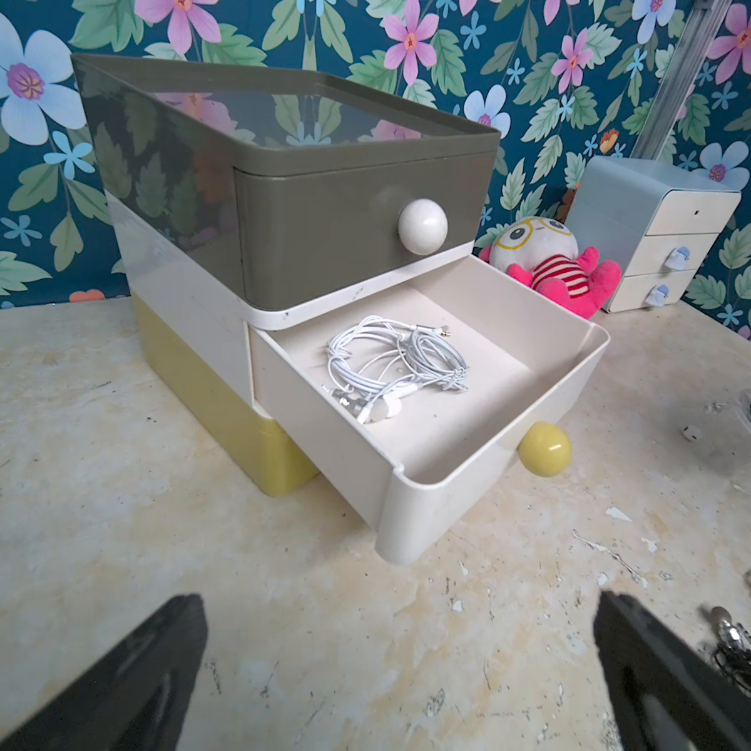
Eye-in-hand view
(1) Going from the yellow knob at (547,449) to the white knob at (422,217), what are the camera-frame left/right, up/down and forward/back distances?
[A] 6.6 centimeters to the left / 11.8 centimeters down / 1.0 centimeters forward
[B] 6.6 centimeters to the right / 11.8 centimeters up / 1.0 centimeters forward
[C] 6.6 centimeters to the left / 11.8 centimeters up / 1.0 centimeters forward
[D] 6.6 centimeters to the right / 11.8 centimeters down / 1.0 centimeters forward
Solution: C
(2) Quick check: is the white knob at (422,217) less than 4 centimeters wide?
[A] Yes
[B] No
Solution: A
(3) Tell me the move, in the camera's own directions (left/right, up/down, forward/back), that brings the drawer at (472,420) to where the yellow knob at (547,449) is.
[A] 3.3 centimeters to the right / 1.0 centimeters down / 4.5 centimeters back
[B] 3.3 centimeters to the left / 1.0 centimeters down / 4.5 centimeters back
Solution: A
